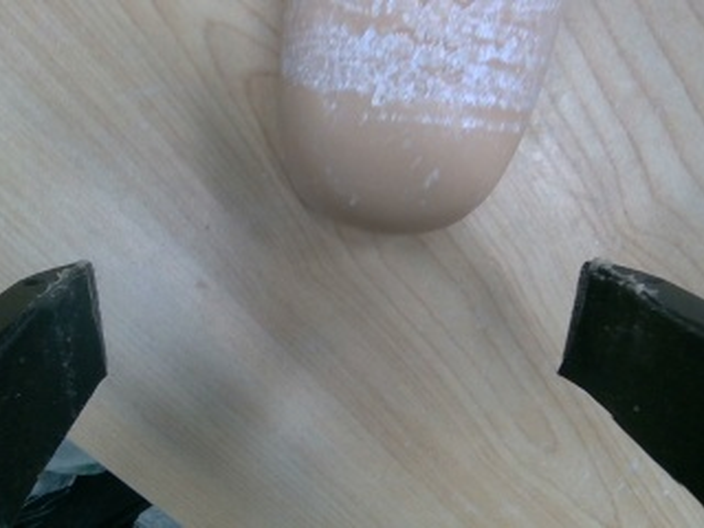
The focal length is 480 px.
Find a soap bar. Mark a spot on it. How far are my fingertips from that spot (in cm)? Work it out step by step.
Where the fingertips would meet: pixel (345, 291), depth ≈ 11.2 cm
Soap bar: pixel (419, 104), depth ≈ 8.1 cm
Forward = object depth - fingertip depth = 8.1 - 11.2 = -3.1 cm
Right of the fingertips ≈ 1.0 cm
Down from the fingertips ≈ -3.3 cm
Straight-line distance = √(forward² + right² + down²) = √((-3.1)² + 1.0² + (-3.3)²) = 4.6 cm
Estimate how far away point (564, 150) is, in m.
0.13
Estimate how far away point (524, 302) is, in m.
0.14
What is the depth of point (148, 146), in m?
0.13
